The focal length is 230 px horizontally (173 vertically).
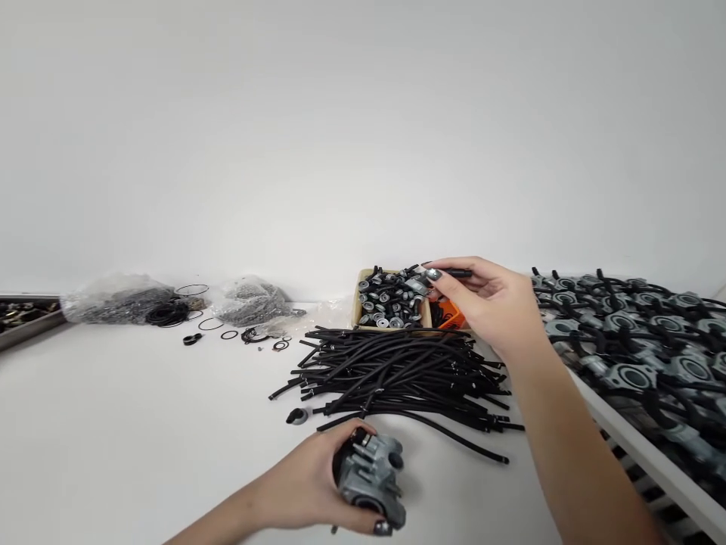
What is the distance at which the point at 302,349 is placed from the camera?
0.468 meters

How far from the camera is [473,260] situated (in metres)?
0.194

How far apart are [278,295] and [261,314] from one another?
0.250 feet

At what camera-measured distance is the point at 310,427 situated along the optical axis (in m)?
0.319

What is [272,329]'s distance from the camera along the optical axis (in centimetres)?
52.5

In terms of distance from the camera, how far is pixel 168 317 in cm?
56.5

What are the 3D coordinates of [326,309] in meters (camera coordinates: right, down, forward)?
(-0.080, 0.111, 0.531)

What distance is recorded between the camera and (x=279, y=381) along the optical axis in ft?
1.275

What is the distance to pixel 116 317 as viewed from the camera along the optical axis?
547 millimetres

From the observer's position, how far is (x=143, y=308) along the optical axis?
1.875 feet

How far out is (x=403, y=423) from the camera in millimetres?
317

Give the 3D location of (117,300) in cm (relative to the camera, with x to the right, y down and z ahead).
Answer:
(-58.0, 8.7, 58.3)

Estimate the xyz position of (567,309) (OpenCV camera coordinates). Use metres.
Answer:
(0.333, 0.079, 0.369)

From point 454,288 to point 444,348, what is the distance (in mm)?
234

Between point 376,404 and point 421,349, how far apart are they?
12.0 cm

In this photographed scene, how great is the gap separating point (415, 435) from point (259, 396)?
23.3 centimetres

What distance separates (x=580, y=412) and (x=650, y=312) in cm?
40.3
